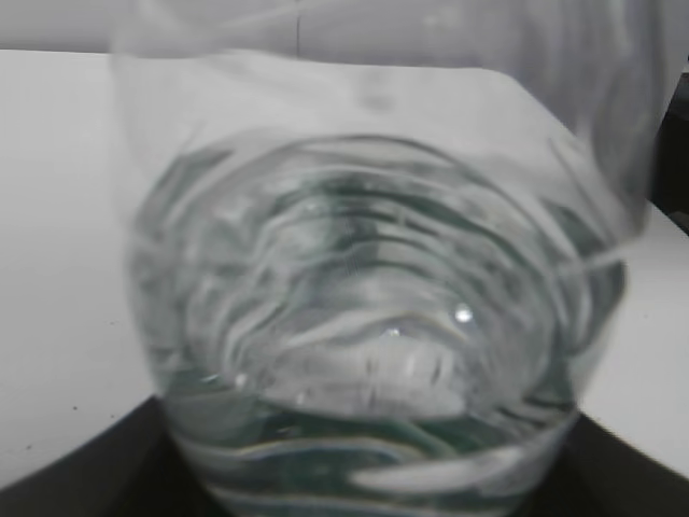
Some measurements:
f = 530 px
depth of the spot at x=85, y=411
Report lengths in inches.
Estimated at 6.4 in.

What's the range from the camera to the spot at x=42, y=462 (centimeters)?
14.8 cm from the camera.

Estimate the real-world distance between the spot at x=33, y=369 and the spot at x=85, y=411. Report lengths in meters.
That's roughly 0.028 m.

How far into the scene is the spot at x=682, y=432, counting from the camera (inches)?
Somewhere near 6.8 in.

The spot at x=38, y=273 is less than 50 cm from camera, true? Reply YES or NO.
YES

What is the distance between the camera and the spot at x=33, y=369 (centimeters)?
That's 17.5 cm.

